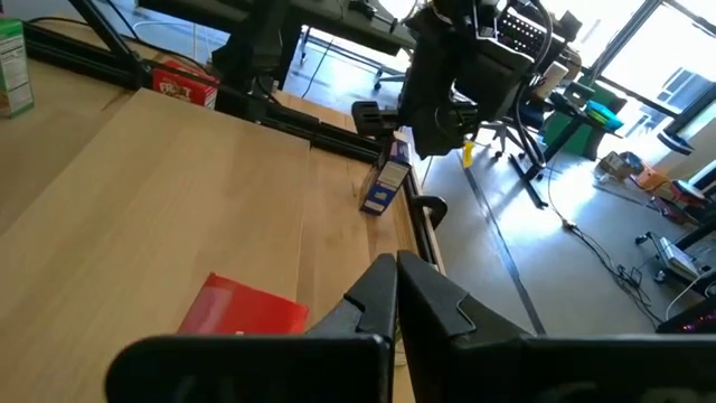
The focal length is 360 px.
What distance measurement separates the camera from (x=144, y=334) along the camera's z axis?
227 mm

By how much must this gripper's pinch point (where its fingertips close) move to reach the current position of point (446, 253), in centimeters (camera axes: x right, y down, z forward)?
(48.6, 28.9, 209.1)

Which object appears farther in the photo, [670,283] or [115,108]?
[670,283]

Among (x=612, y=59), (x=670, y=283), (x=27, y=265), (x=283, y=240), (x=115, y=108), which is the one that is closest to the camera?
(x=27, y=265)

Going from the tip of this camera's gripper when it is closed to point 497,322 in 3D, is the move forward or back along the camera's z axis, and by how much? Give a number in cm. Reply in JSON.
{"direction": "back", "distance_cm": 4.6}

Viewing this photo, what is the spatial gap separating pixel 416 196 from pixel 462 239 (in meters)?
1.772

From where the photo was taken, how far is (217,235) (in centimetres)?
30.4

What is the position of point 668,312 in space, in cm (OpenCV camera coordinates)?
(229.4, 83.4, 272.0)

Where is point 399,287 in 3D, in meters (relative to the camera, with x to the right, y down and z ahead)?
(0.008, 0.020, 0.085)

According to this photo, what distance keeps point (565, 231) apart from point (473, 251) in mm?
1239

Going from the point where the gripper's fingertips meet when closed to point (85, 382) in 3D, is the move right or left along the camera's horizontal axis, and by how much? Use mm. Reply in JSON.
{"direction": "left", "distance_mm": 164}

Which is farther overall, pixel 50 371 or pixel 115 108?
pixel 115 108

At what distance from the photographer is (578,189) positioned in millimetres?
3944

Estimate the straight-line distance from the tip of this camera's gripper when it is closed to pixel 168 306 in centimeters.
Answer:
20.6

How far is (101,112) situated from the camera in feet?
1.831

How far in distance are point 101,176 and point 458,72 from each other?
368 mm

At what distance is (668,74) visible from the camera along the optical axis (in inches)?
166.15

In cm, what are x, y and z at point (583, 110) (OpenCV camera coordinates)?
(174.4, -73.7, 287.9)

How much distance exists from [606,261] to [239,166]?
3381 mm

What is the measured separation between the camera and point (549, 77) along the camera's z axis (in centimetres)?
261.4

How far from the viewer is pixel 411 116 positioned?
1.567 feet

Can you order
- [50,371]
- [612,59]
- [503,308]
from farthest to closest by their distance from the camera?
[612,59] → [503,308] → [50,371]

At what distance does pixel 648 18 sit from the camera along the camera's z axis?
12.448 feet

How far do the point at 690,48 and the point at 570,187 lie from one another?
2.122 metres

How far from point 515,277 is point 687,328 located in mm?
1227

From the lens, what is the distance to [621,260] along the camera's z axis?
3081 millimetres

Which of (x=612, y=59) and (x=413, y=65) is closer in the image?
(x=413, y=65)
